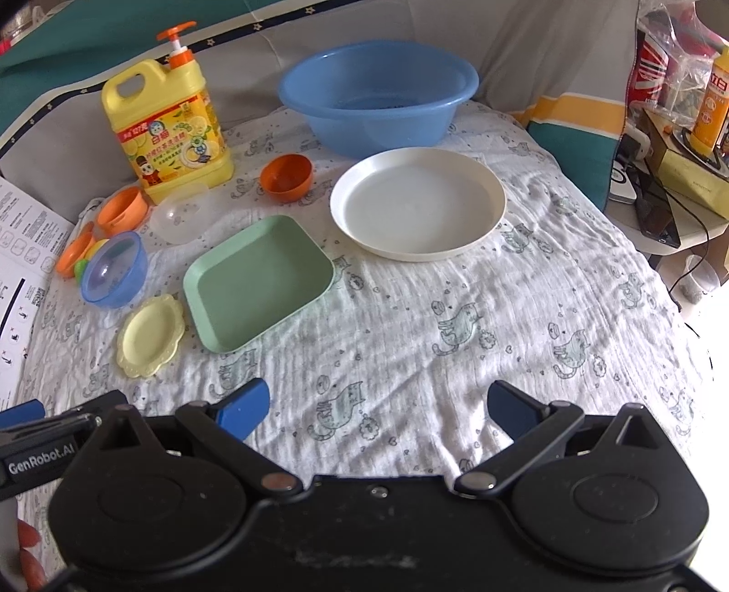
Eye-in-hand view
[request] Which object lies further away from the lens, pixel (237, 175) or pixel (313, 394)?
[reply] Pixel (237, 175)
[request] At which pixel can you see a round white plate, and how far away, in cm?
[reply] (418, 202), 36.6 cm
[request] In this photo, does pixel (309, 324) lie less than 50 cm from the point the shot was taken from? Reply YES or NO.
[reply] YES
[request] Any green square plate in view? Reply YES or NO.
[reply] YES
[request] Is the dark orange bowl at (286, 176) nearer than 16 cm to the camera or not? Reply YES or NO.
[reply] NO
